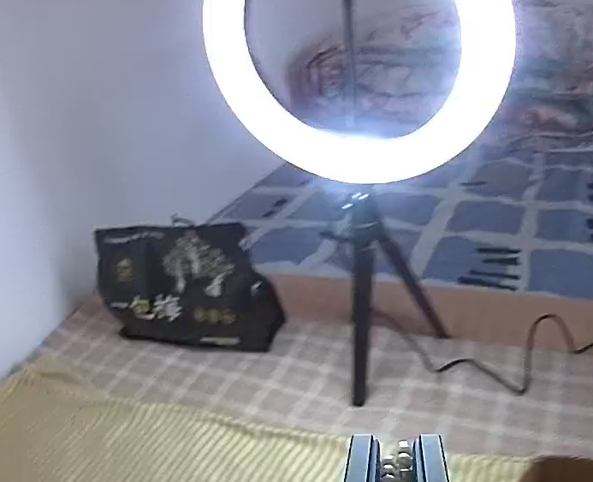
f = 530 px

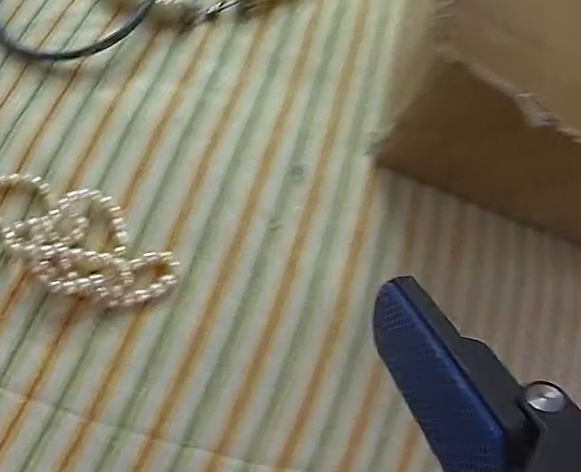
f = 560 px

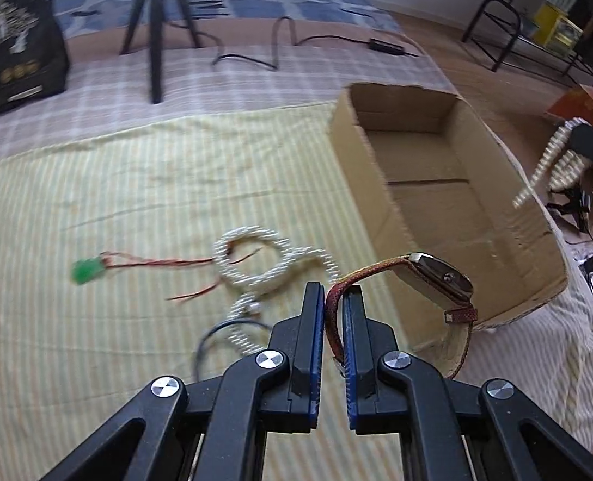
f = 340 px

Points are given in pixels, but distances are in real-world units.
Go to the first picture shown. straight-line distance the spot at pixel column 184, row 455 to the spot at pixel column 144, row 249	10.1 in
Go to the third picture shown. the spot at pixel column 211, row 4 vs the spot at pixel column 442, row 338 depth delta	12.2 in
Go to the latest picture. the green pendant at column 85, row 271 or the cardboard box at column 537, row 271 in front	the green pendant
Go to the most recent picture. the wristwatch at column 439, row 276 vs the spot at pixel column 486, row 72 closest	the wristwatch at column 439, row 276
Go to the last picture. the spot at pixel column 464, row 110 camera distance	13.5 in
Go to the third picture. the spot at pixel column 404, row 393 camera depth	2.8 in
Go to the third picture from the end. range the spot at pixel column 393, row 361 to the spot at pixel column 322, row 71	33.1 in
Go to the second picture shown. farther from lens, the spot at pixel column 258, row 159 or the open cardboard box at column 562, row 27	the open cardboard box at column 562, row 27
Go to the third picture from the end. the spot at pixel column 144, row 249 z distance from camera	24.6 in
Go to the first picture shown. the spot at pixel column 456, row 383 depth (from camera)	19.1 in
